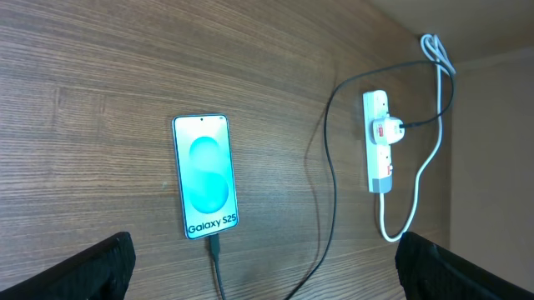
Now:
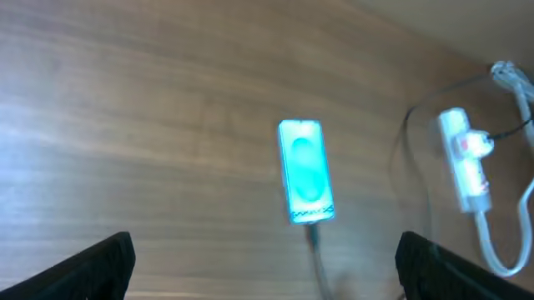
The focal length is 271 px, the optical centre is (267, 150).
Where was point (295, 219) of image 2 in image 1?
[192, 234]
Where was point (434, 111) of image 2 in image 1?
[358, 91]
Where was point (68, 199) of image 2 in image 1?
out of view
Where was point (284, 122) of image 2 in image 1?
[179, 119]
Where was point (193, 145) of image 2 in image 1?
[46, 161]
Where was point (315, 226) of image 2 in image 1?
[215, 237]
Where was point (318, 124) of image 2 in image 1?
[224, 119]
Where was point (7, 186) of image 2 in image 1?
out of view
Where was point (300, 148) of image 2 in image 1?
[201, 150]
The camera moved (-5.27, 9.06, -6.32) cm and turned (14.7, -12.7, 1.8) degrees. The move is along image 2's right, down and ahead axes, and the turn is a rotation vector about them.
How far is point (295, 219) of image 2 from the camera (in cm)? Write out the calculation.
Match in image 1: (192, 234)
Lens distortion: small
With the camera's turn undone = (192, 234) rotated by (-14.7, 12.7, -1.8) degrees = (253, 316)
Disparity in y = 316 - 219 = 97 px
Pixels from centre = 316 - 150 = 166 px
Depth = (focal length · move down - pixels from centre · move ahead) / disparity = (271 · 9.06 - 166 · (-6.32)) / 97 = (2455.26 - (-1049.12)) / 97 = 3504.38 / 97 = 36.1 cm
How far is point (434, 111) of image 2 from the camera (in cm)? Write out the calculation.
Match in image 1: (358, 91)
Lens distortion: small
With the camera's turn undone = (358, 91) rotated by (-14.7, 12.7, -1.8) degrees = (427, 155)
Disparity in y = 155 - 111 = 44 px
Pixels from centre = 155 - 150 = 5 px
Depth = (focal length · move down - pixels from centre · move ahead) / disparity = (271 · 9.06 - 5 · (-6.32)) / 44 = (2455.26 - (-31.6)) / 44 = 2486.86 / 44 = 56.5 cm
